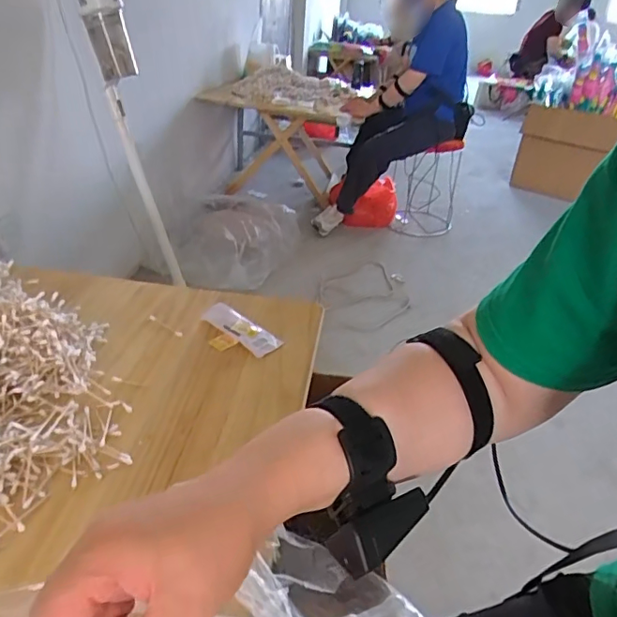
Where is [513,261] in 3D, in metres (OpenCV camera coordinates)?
(0.910, -0.210, 2.314)

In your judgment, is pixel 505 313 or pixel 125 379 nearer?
pixel 505 313

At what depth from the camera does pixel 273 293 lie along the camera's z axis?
6.216ft

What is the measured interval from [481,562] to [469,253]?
5.154ft

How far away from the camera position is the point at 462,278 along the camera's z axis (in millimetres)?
2202

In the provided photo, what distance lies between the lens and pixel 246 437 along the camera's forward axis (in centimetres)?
60.3

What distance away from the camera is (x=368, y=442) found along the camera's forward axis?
0.326 meters

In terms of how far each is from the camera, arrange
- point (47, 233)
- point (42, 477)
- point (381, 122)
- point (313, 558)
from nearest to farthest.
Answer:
1. point (313, 558)
2. point (42, 477)
3. point (47, 233)
4. point (381, 122)

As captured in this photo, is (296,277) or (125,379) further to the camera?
(296,277)

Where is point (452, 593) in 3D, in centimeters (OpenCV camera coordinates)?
(27.1, 53.6, 98.1)

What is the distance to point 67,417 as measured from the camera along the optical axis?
0.604 metres

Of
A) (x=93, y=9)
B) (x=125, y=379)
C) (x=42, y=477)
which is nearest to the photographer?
(x=42, y=477)

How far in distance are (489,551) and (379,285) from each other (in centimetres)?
113.6

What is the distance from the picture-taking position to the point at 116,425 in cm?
59.5

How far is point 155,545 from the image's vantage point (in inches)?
9.80

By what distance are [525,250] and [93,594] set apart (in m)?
2.403

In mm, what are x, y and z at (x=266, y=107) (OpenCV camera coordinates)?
(-190, -917, 2375)

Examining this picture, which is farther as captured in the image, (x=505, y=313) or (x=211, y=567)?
(x=505, y=313)

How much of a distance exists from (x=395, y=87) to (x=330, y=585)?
6.810ft

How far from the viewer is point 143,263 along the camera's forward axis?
199.8 centimetres

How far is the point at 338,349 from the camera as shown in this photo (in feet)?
5.706

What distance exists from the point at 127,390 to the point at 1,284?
243 millimetres

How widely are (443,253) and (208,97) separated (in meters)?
1.315
